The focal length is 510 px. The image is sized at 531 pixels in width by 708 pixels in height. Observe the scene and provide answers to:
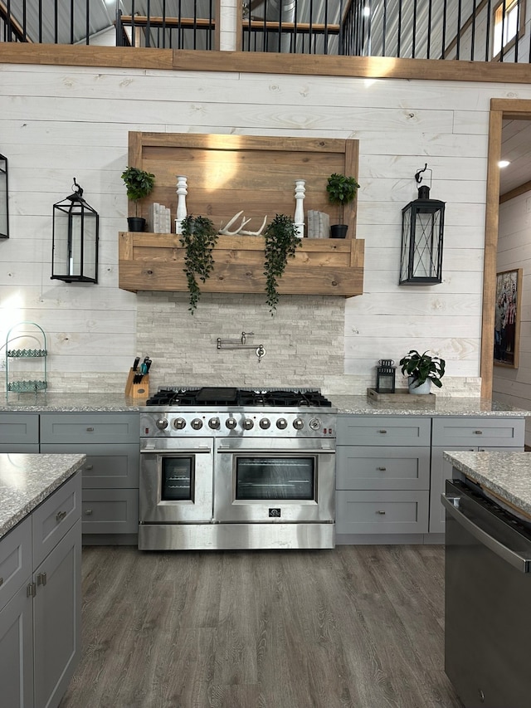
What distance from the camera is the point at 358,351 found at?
13.2ft

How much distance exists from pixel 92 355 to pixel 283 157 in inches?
82.3

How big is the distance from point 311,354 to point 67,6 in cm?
685

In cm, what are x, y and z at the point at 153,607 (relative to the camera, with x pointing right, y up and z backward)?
(-59, -134, -269)

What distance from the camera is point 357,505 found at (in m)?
3.43

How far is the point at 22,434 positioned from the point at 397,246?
304cm

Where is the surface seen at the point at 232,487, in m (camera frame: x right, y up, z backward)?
(-0.21, -0.86, -3.27)

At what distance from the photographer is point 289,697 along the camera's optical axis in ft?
6.79

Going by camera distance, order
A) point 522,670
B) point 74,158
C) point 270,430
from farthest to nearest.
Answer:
point 74,158, point 270,430, point 522,670

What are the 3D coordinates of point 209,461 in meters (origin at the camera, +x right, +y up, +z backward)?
(-0.36, -0.69, -3.26)

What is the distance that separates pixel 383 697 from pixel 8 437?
2599 mm

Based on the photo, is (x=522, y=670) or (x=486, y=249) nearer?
(x=522, y=670)

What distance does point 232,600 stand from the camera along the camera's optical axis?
9.11 feet

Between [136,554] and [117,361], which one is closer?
[136,554]

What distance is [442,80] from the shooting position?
3.97 meters

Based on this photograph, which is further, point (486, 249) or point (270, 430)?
point (486, 249)

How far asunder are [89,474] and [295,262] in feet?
6.50

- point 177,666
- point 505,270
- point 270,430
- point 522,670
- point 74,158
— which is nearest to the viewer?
point 522,670

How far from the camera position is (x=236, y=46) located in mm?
3934

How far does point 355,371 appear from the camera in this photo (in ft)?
13.2

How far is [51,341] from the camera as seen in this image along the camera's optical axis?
393 cm

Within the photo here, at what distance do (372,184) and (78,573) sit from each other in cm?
335

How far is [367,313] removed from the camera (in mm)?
4023
